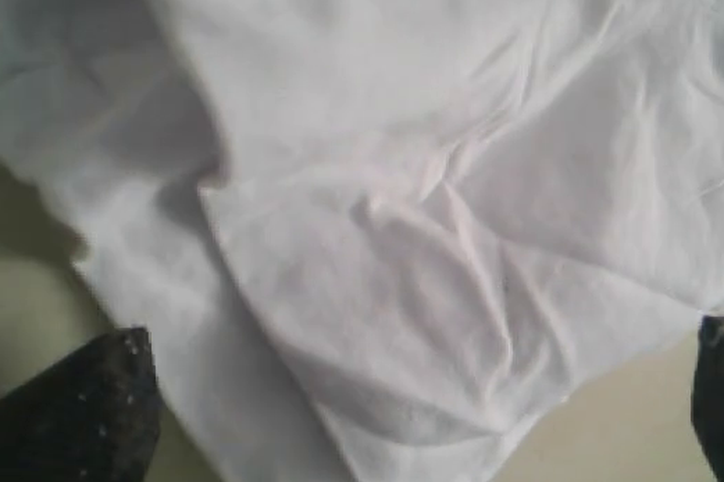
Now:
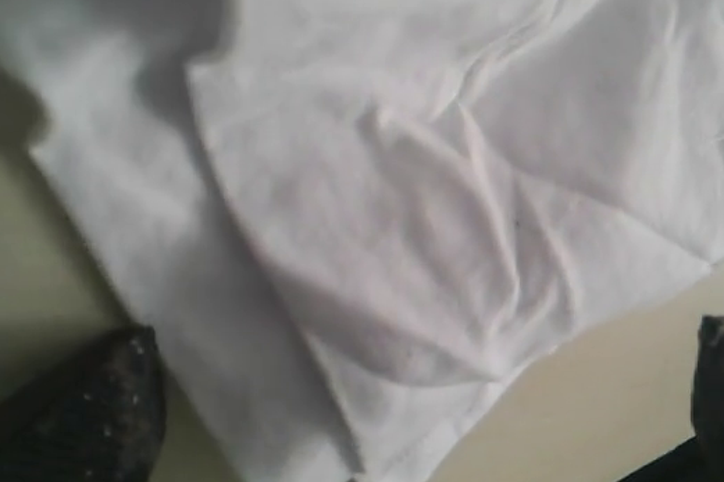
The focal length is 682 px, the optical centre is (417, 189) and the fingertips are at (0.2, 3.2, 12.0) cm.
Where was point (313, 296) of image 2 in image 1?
[319, 369]
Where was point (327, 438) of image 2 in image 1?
out of view
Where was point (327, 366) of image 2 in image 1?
[336, 432]
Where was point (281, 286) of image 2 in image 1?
[290, 362]
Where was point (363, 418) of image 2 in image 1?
[373, 478]
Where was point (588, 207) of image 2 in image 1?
[573, 269]
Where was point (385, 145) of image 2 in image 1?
[378, 228]
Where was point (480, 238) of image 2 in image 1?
[470, 304]
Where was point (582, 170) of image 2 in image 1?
[565, 234]
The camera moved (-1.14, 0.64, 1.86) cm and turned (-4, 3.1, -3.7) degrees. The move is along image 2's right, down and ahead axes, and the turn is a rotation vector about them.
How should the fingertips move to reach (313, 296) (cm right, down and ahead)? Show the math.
In image 1: (319, 369)
Lens distortion: small
With the camera's turn undone = (319, 369) rotated by (4, -3.1, 3.7) degrees = (273, 313)
Shift in x = 273 - 313 = -40 px
Pixels from centre = 273 - 417 = -144 px
Depth = (focal length * move right - pixels from centre * move ahead) / shift = (682 * (-1.14) - (-144) * 1.86) / (-40) = (-777.48 - (-267.84)) / (-40) = -509.64 / (-40) = 12.7 cm
Right of the camera = (x - centre x) * depth / focal length = (313 - 417) * 12.7 / 682 = -1.9 cm
Down from the camera = (y - centre y) * depth / focal length = (296 - 189) * 12.7 / 682 = 2.0 cm
From the fingertips = (right, down, depth) - fingertips = (-1.9, 2.0, 12.7) - (0.2, 3.2, 12.0) = (-2.1, -1.2, 0.7) cm
If I closed now, would that point be between the fingertips? maybe
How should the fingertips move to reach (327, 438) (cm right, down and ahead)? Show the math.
In image 1: out of view, so can't triangulate
Depth ≈ 14.7 cm
Right of the camera = (x - centre x) * depth / focal length = (327 - 417) * 14.7 / 682 = -1.9 cm
Down from the camera = (y - centre y) * depth / focal length = (438 - 189) * 14.7 / 682 = 5.4 cm
From the fingertips = (right, down, depth) - fingertips = (-1.9, 5.4, 14.7) - (0.2, 3.2, 12.0) = (-2.1, 2.2, 2.7) cm
If I closed now, would that point be between the fingertips? no
